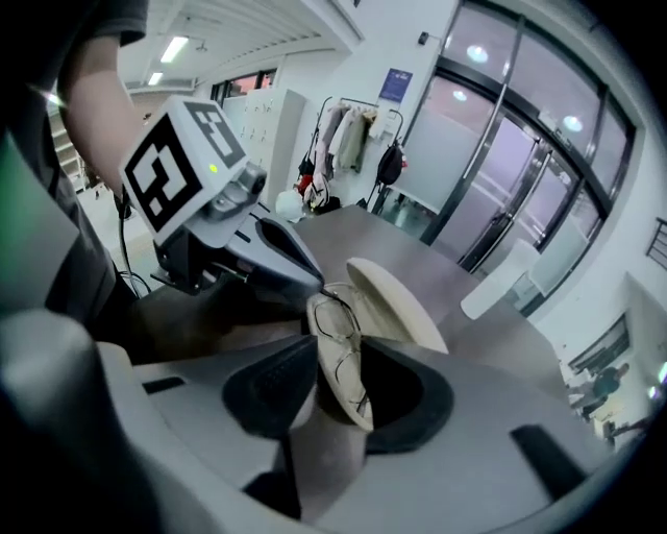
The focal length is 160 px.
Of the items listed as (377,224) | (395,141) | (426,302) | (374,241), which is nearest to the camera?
(426,302)

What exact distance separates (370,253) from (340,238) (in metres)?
0.077

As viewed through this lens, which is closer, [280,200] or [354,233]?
[354,233]

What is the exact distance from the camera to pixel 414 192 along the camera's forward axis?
2.015 meters

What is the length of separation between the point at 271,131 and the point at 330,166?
3.511 ft

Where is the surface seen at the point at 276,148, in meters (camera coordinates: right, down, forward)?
(-0.867, -1.669, 1.965)

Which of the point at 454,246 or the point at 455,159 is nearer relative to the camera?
the point at 455,159

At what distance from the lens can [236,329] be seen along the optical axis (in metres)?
0.152

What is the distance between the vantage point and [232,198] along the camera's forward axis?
10.4 cm

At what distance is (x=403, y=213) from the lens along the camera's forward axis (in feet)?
7.359

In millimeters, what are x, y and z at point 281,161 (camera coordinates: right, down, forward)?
(-853, -1602, 2205)

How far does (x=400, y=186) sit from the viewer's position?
81.38 inches

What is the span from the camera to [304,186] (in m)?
2.003

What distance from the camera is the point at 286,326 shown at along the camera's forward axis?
177 millimetres

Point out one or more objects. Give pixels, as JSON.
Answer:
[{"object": "lid", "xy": [392, 304]}]

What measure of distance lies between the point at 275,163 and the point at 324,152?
0.922 m

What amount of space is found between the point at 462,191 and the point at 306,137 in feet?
7.771

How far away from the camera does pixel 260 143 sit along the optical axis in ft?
6.441
